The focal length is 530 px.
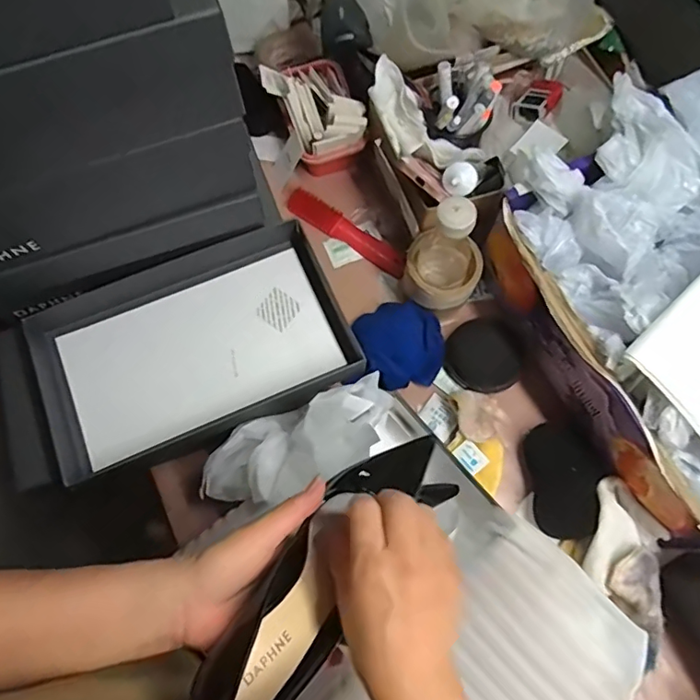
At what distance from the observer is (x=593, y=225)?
531 millimetres

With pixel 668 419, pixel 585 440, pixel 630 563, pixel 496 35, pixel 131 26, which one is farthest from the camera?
pixel 496 35

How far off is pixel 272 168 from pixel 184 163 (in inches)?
12.03

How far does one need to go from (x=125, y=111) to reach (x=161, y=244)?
0.170 metres

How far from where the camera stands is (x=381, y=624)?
31.1cm

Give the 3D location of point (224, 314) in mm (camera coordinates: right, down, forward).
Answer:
(-139, -39, 584)

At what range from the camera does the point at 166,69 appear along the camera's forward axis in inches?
14.70

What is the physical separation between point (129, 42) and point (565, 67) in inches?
24.71

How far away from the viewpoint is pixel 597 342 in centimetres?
52.4

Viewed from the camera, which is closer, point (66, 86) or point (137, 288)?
point (66, 86)

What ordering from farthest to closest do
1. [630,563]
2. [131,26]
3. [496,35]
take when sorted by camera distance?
[496,35] > [630,563] > [131,26]

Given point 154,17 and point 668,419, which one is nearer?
point 154,17

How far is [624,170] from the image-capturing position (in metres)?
0.546

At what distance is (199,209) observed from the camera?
0.528m

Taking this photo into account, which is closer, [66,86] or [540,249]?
[66,86]

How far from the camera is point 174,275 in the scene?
578 mm

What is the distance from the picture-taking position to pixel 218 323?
1.904 ft

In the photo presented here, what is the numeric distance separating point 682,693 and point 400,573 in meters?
0.456

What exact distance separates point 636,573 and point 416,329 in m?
0.342

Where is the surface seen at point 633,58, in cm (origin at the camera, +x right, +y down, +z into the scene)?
(35.5, -36.5, 66.3)

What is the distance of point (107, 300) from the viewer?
0.565 metres

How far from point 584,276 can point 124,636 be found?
50.8 cm

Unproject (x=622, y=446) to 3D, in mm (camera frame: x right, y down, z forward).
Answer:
(277, 98, 540)
